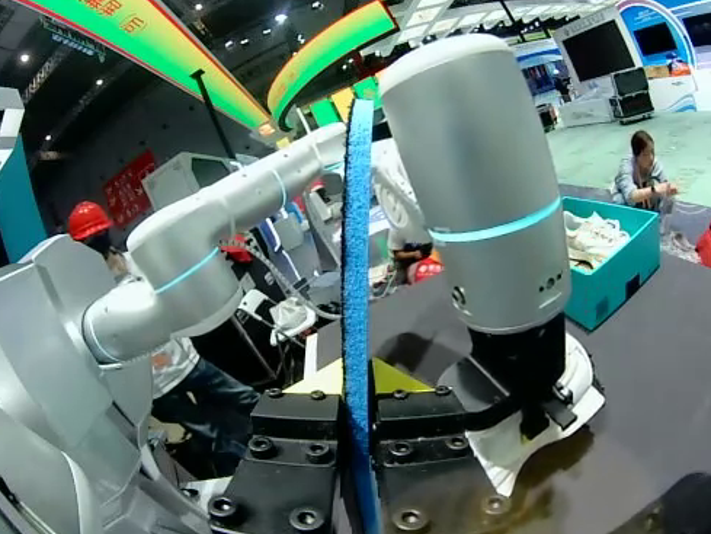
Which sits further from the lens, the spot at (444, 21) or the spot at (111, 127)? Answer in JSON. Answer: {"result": "spot at (444, 21)"}
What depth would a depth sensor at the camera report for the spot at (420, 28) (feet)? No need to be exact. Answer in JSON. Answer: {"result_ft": 22}
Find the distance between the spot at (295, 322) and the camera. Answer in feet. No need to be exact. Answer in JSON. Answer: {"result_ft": 7}
